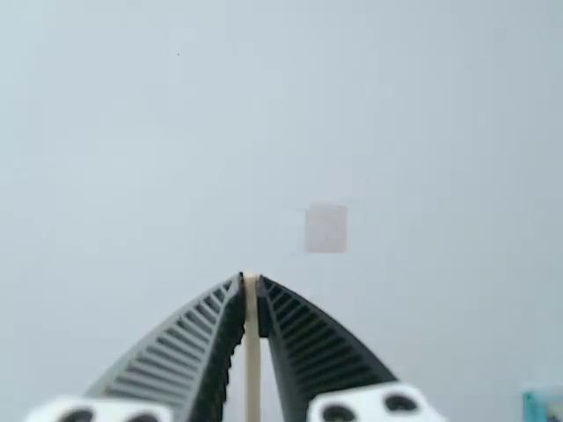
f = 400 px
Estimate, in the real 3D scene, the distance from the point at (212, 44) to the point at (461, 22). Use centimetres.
24.1 centimetres
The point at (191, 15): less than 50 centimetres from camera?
yep
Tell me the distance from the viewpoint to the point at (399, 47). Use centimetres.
38.8 centimetres
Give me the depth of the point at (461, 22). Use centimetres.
39.0 centimetres
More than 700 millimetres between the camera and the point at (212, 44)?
nope
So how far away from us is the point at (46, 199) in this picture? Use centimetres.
37.4 centimetres
